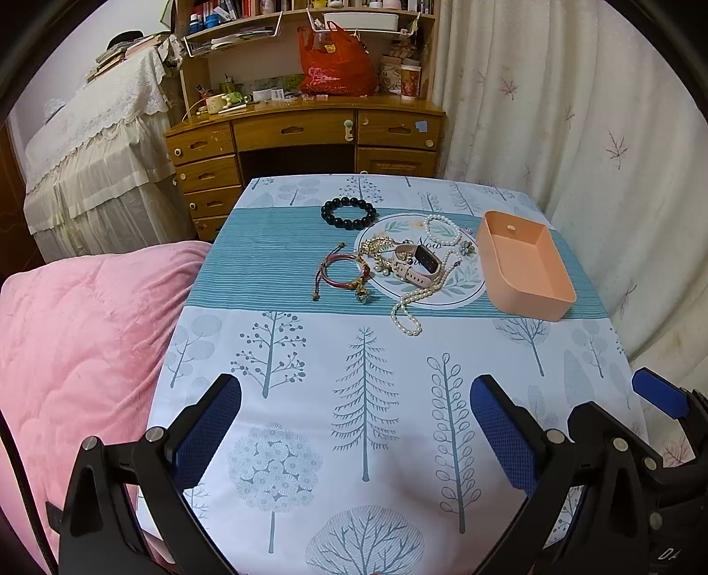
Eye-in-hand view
Give a pixel on a glossy brown wooden cabinet, and its distance along the optical axis in centimeters.

x=305, y=128, 90.8 cm

